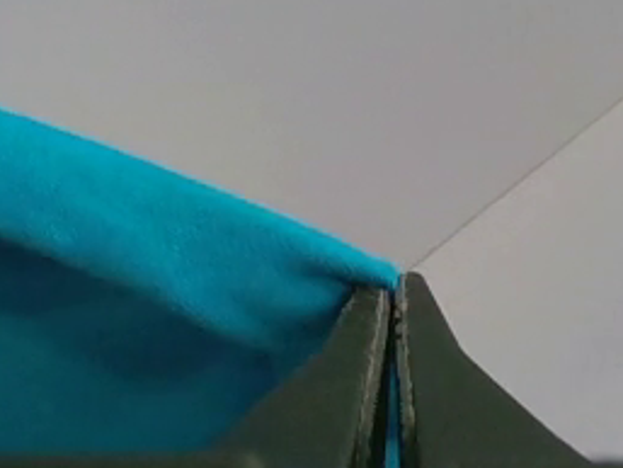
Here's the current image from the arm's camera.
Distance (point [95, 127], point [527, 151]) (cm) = 35.5
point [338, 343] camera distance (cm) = 11.2
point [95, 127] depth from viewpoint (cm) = 80.4
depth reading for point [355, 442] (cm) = 8.5
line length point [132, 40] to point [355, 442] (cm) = 68.8
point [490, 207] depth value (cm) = 77.9
